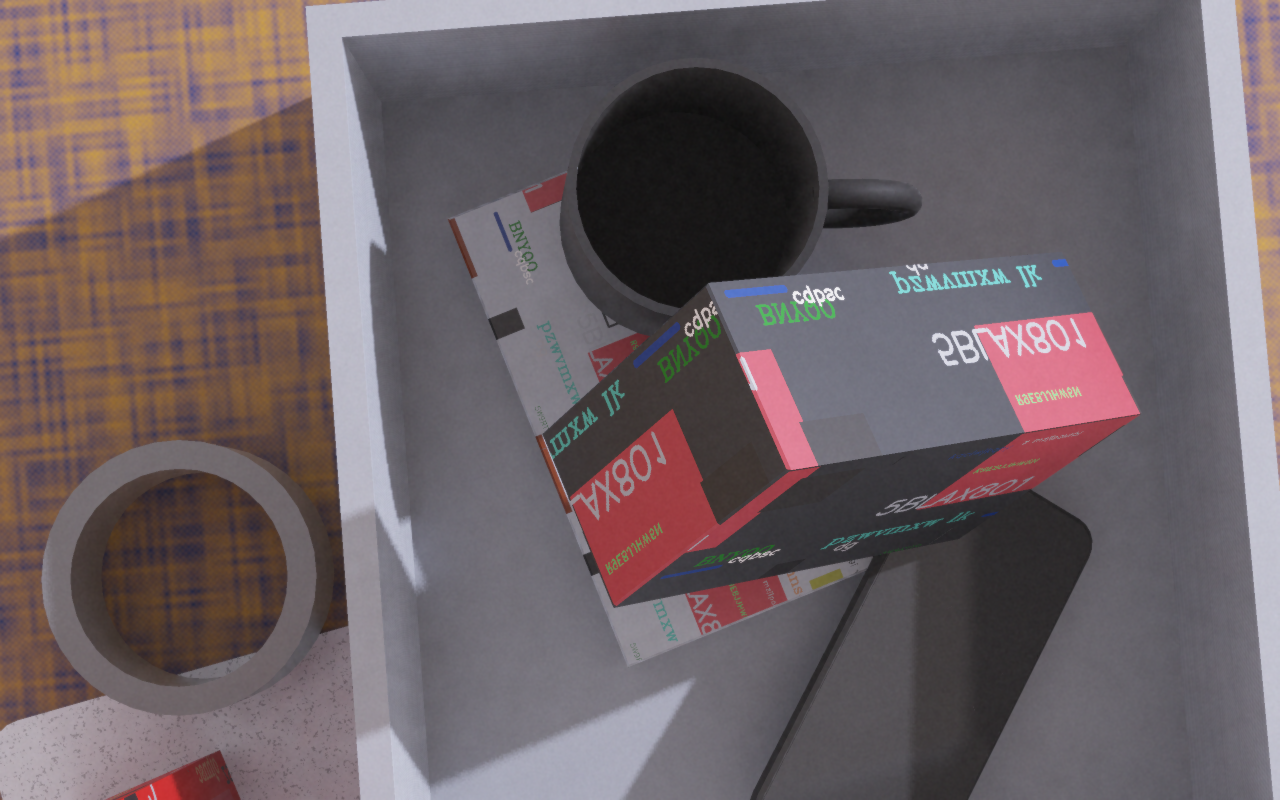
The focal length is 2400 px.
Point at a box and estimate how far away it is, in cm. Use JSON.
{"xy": [833, 420], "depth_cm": 68.7}
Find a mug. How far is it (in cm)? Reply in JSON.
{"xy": [702, 190], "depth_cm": 84.7}
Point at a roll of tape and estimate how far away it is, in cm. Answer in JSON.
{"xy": [84, 591], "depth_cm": 85.7}
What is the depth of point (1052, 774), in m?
0.878
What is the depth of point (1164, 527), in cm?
88.3
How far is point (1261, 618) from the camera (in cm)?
76.5
